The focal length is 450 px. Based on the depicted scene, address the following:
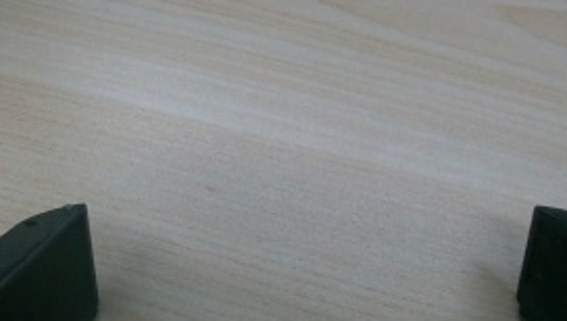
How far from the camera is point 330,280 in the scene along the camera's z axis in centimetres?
10.2

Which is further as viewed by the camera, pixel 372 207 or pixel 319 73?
pixel 319 73

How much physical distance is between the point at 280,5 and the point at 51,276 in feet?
0.357

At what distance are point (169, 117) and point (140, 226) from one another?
32mm

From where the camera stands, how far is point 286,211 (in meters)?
0.110

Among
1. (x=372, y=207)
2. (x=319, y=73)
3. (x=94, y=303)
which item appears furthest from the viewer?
(x=319, y=73)

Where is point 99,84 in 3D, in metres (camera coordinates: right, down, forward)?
(-0.052, -0.022, 0.128)

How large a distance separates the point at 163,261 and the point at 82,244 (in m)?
0.028

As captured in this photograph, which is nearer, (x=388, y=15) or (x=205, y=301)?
(x=205, y=301)

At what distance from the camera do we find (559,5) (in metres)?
0.150

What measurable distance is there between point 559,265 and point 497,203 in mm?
37

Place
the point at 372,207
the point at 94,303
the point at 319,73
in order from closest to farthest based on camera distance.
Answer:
1. the point at 94,303
2. the point at 372,207
3. the point at 319,73

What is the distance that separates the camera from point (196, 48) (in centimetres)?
13.6

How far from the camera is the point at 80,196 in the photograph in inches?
4.34

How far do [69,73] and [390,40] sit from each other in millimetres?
95

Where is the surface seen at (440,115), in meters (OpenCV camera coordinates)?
(0.043, -0.012, 0.126)

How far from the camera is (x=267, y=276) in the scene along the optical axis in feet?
0.334

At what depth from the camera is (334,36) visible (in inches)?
5.51

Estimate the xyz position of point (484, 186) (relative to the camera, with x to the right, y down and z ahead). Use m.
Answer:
(0.050, 0.007, 0.115)

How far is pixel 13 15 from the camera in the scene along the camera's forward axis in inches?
5.55

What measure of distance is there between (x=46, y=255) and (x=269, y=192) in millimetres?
57

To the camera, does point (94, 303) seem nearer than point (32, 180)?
Yes

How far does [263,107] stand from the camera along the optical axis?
12.6 centimetres
